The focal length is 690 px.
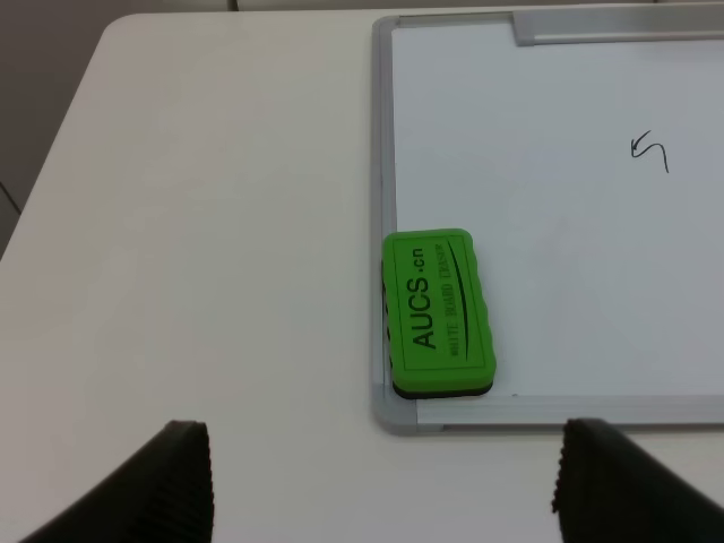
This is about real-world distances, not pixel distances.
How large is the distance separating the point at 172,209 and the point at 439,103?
217 mm

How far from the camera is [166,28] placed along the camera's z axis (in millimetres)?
613

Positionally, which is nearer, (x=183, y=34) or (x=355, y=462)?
(x=355, y=462)

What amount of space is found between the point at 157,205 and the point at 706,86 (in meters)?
0.418

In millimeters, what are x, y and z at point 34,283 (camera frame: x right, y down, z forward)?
(-213, 11, 453)

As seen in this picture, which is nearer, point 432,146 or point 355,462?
point 355,462

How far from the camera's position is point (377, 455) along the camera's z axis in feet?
1.224

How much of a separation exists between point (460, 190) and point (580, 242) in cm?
8.8

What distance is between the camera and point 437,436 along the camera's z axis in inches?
14.86

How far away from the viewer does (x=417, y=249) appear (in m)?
0.431

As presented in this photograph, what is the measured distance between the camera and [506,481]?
0.361 metres

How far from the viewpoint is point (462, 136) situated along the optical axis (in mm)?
511

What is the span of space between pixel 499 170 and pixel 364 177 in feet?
0.314

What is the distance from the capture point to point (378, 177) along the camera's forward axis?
1.619 ft

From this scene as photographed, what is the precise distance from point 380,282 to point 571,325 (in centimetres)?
11.9

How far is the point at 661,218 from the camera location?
17.91 inches

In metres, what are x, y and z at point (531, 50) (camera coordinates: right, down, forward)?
(0.138, -0.176, 0.563)

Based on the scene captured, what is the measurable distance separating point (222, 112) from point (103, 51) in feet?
0.463

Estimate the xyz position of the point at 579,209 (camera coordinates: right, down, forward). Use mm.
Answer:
(147, -38, 463)

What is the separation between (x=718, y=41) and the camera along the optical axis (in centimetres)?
55.9

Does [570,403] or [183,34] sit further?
[183,34]
